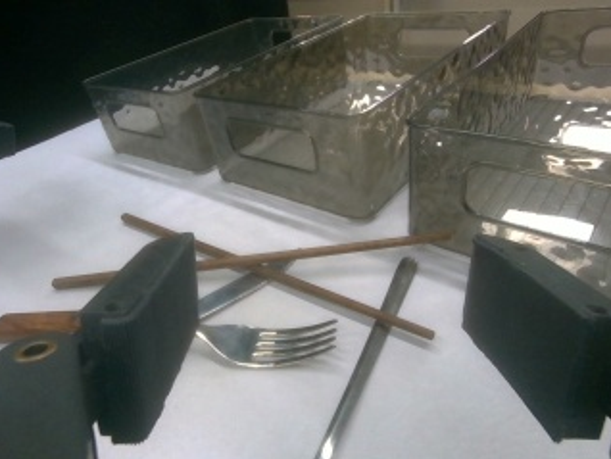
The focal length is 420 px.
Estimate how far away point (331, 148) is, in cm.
25.8
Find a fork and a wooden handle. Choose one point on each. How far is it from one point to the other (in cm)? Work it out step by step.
Fork: at (258, 348), depth ≈ 21.1 cm
Wooden handle: at (18, 325), depth ≈ 23.7 cm
Offset in the image plane ≈ 14.0 cm
Depth offset = 23.7 − 21.1 = 2.6 cm
Distance = √(offset in the image plane² + depth offset²) = √(14.0² + 2.6²) = 14.2 cm
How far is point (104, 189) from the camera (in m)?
0.386
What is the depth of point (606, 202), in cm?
21.1
